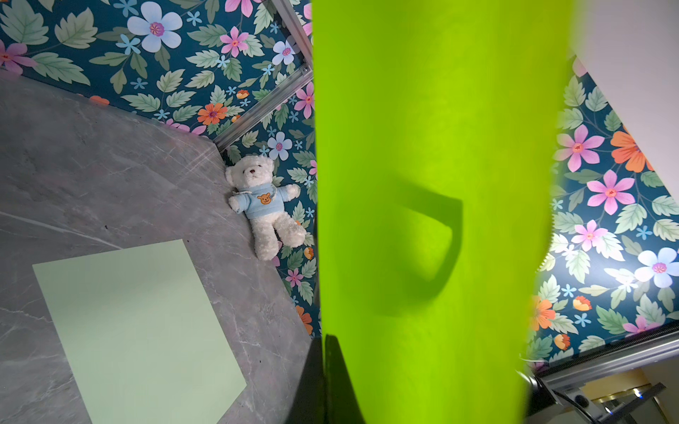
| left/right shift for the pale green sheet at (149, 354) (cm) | 26.4 to the left |
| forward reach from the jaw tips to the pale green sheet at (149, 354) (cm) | 16.3 |
